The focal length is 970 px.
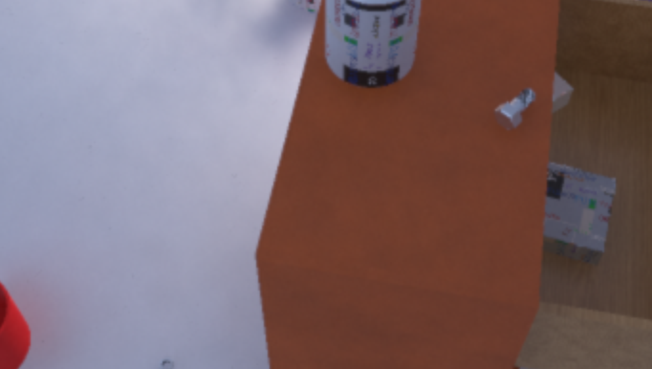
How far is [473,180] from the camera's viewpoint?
74.4 cm

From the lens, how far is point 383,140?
2.504 ft

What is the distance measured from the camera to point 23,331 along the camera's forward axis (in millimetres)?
985

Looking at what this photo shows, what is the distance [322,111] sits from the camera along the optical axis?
0.78 m

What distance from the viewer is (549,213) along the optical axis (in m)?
0.87

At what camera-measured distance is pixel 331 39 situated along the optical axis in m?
0.76

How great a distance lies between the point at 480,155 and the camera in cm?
75.6

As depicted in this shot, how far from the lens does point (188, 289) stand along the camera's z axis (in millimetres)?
1037
